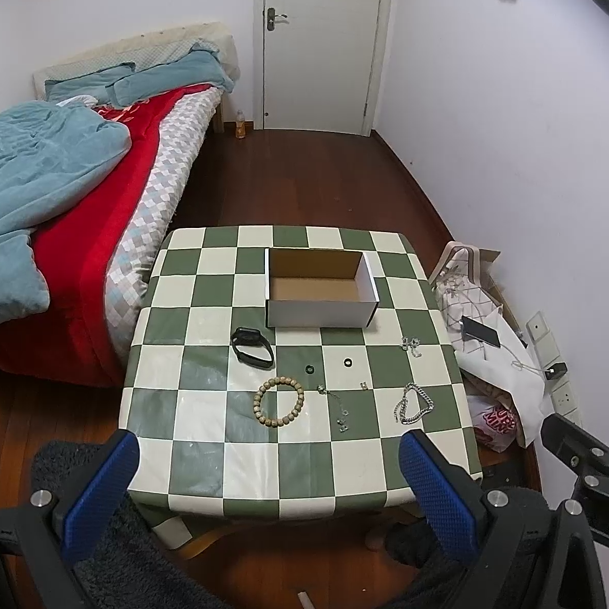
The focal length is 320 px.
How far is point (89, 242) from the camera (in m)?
0.579
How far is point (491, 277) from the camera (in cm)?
97.5
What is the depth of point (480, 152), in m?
0.913
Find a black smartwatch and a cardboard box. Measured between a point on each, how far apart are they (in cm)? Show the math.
Black smartwatch: pixel (243, 336), depth ≈ 49.7 cm
Cardboard box: pixel (311, 287), depth ≈ 57.7 cm
Gap in the image plane ≈ 15.0 cm
Depth gap = 57.7 - 49.7 = 8.0 cm
Total distance = √(gap in the image plane² + depth gap²) = √(15.0² + 8.0²) = 17.0 cm
